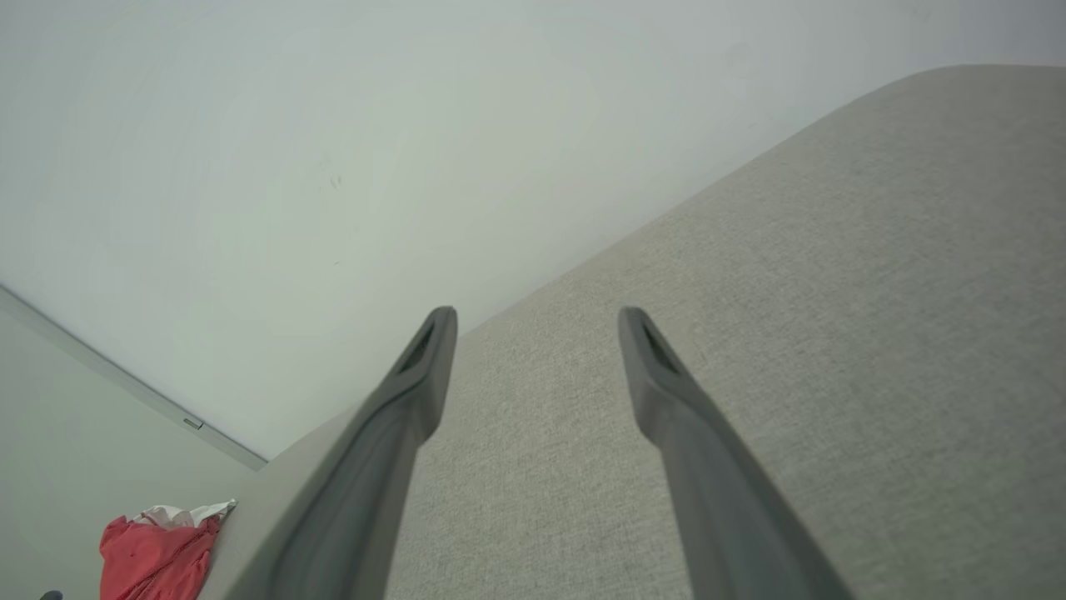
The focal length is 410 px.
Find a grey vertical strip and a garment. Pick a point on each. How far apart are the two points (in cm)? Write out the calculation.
Grey vertical strip: pixel (156, 407), depth ≈ 82.7 cm
Garment: pixel (156, 557), depth ≈ 45.0 cm
Gap in the image plane ≈ 35.8 cm
Depth gap = 82.7 − 45.0 = 37.7 cm
Total distance = √(gap in the image plane² + depth gap²) = √(35.8² + 37.7²) = 52.0 cm
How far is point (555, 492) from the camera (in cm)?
24.5
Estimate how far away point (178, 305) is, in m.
0.733
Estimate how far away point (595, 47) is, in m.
0.512
